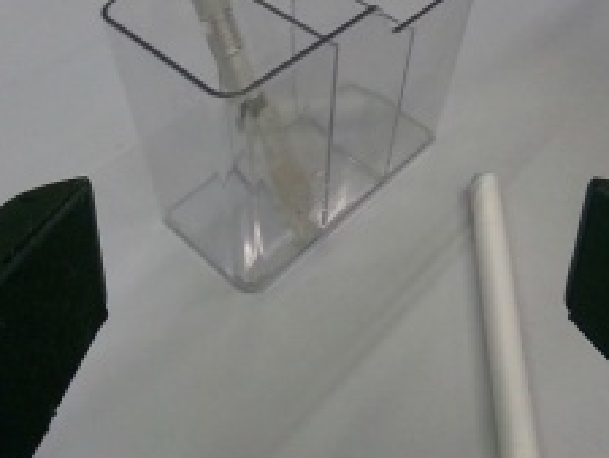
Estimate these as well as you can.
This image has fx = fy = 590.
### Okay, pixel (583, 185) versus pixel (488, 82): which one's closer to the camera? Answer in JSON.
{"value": "pixel (583, 185)"}

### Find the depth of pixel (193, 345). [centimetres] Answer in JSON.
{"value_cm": 22.5}

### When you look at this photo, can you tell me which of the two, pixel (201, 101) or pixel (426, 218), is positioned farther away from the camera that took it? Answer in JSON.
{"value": "pixel (426, 218)"}

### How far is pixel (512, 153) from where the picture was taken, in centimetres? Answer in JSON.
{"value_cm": 28.4}

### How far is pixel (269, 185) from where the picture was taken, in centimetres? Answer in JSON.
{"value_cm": 19.5}

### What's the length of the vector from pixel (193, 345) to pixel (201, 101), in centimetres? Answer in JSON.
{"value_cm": 10.2}

